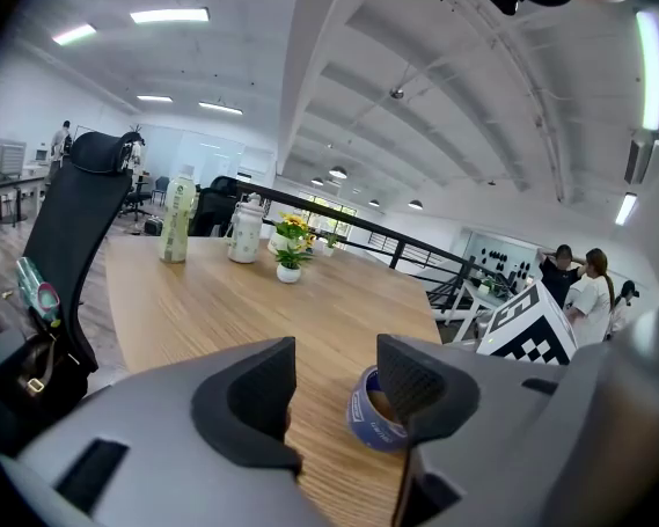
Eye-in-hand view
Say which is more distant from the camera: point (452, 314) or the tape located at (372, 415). point (452, 314)
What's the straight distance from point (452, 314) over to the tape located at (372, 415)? around 9.5 feet
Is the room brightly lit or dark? Brightly lit
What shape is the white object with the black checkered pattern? A cube, like a box
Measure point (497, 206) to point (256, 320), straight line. around 21.3 feet
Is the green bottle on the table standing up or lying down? The green bottle is standing upright.
